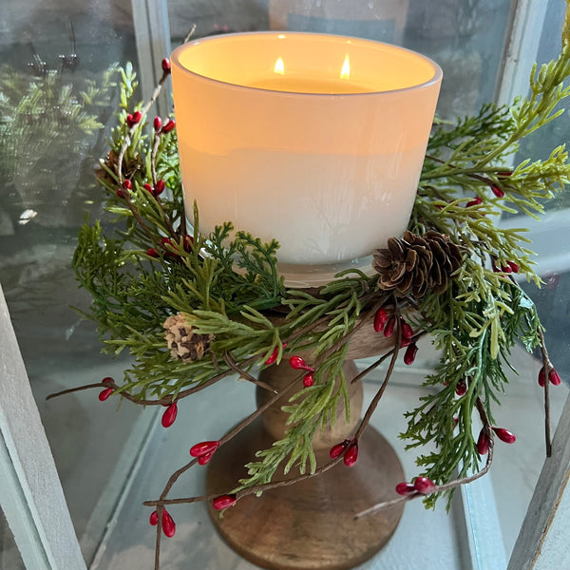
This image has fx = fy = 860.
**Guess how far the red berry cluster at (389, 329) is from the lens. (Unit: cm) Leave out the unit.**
35.3

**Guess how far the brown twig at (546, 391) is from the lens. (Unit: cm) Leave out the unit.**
34.9

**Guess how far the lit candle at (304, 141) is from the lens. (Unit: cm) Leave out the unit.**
32.8

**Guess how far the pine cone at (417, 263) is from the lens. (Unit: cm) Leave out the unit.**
34.2

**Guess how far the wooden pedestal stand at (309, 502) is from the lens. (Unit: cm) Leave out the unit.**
45.9

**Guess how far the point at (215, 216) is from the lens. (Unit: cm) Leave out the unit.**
36.5

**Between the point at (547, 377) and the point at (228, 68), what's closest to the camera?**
point at (547, 377)

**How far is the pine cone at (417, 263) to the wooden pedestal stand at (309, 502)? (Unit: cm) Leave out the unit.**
17.6

